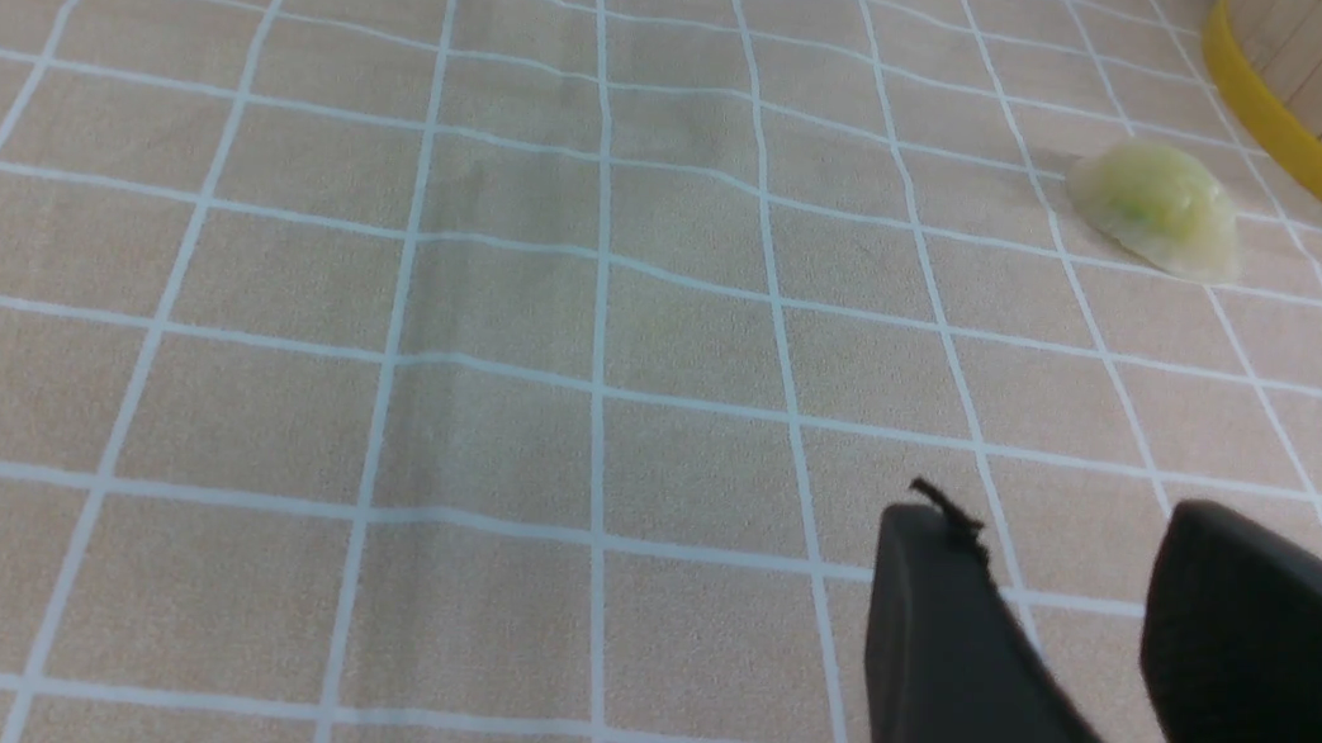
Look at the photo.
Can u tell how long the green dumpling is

2.2 inches

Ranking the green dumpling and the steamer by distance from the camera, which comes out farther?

the steamer

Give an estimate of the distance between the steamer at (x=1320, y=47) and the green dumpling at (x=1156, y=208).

4.6 inches

